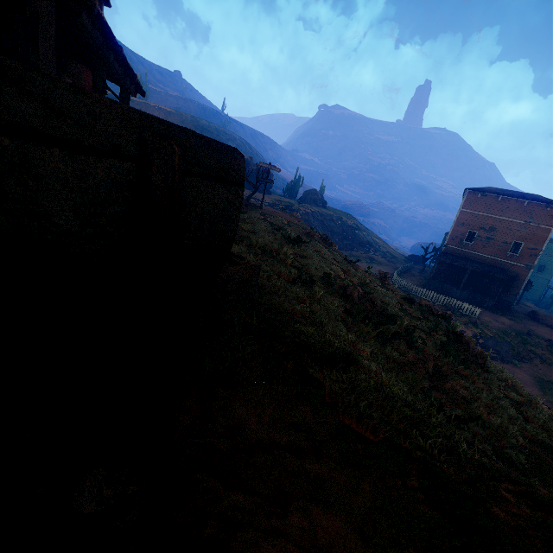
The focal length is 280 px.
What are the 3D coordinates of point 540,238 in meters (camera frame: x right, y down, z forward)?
(25.60, -3.64, 26.81)

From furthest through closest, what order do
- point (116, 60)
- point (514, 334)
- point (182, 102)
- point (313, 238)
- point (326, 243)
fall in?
point (182, 102) > point (514, 334) > point (326, 243) > point (313, 238) > point (116, 60)

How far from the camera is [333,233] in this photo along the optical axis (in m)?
45.0

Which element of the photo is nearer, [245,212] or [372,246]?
[245,212]

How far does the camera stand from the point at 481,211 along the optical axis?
2889cm

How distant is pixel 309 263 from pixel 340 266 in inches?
128

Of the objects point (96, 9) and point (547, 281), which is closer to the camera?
point (96, 9)

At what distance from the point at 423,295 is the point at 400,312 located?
70.9 feet

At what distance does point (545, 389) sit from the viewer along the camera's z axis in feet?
63.7

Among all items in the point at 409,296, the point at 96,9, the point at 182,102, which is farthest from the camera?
the point at 182,102

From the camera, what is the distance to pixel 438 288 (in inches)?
1201

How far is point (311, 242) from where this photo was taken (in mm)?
13492

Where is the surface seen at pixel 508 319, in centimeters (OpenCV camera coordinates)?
(2226, 410, 2653)

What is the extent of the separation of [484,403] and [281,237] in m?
8.14

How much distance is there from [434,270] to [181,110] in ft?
252

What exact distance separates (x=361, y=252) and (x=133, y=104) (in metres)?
54.8

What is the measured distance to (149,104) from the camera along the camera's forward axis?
58.6 metres

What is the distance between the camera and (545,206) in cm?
2631

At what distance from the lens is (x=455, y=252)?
30.6 m

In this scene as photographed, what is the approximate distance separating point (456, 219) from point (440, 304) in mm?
10155

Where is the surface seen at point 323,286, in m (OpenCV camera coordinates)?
(1.25, 0.26, 7.34)

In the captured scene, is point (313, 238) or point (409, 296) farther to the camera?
point (313, 238)

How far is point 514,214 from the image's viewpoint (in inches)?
1086
